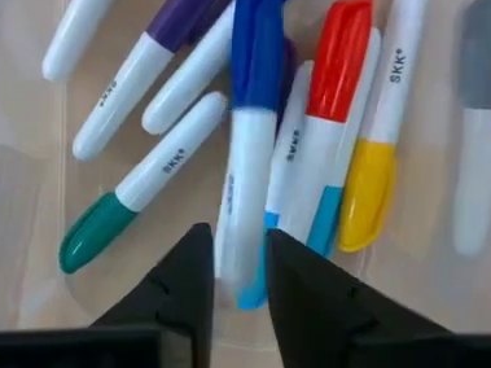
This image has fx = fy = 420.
Own-frame vertical TCP shift toward the purple-capped marker at (156,44) = up
Own-frame vertical TCP shift toward the yellow-capped marker at (381,118) = up
the green-capped marker at (145,198) left/right of gripper = left
